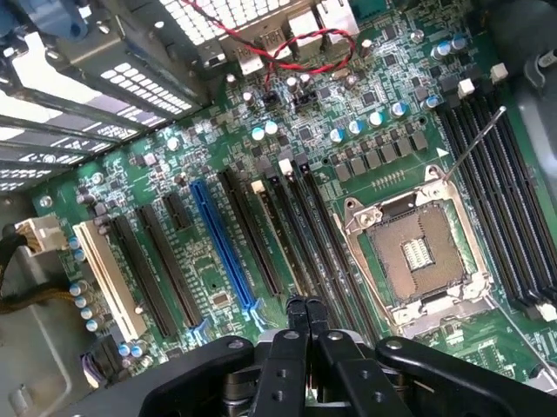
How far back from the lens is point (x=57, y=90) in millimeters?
About 133 millimetres
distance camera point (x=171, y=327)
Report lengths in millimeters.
About 237 millimetres
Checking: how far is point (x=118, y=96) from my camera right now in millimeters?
About 157 millimetres
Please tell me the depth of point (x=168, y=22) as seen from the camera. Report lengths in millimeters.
About 153 millimetres
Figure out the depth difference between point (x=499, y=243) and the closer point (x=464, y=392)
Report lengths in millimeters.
About 135 millimetres
